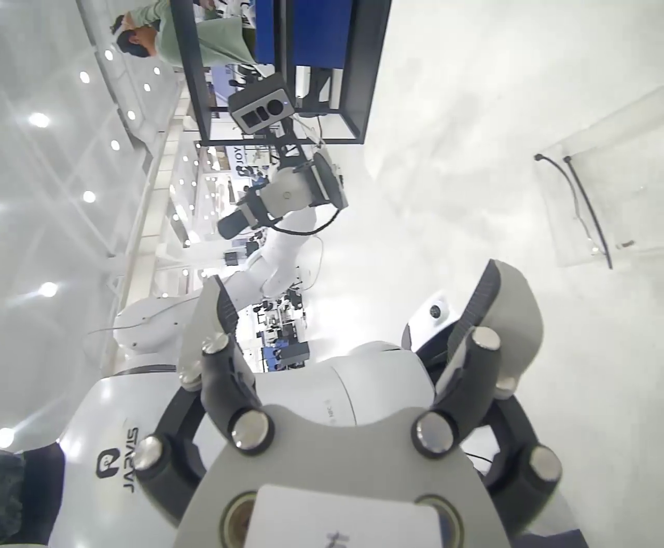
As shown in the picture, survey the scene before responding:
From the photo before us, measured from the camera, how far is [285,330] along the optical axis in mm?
5002

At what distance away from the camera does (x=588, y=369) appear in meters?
0.199

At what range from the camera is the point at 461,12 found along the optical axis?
0.274m

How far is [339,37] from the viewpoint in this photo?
3.368ft

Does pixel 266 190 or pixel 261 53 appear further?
pixel 261 53

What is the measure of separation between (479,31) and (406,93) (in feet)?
0.493

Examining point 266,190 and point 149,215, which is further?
point 149,215

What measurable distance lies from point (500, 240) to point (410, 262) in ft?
4.265

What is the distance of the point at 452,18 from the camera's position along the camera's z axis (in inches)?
11.35

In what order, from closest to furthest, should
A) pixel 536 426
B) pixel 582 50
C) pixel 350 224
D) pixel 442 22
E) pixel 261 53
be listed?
pixel 582 50 < pixel 536 426 < pixel 442 22 < pixel 261 53 < pixel 350 224

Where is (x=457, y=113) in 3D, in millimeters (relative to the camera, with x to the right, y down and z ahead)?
(156, -185, 307)

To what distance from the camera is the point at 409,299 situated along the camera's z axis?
160.2 centimetres

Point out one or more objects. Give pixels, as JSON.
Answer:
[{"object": "white table", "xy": [611, 342]}, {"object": "clear rectangular sheet", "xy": [634, 170]}]

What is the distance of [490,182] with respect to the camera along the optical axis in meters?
0.278

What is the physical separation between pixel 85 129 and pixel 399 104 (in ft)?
19.093

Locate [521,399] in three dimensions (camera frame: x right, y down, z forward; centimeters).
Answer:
(21.5, 16.4, 26.9)

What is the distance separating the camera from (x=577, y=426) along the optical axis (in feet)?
0.686

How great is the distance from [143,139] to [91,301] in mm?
3795
